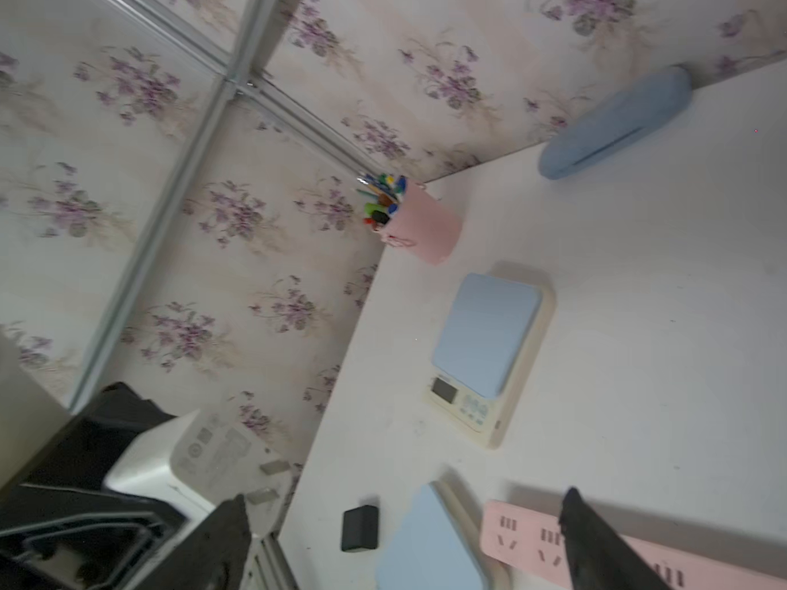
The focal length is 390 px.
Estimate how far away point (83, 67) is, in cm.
60.1
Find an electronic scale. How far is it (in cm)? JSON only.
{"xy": [498, 319], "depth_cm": 43.5}
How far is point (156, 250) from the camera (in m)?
0.64
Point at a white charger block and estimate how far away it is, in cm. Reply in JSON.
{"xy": [196, 462], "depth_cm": 15.3}
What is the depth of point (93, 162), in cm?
61.4
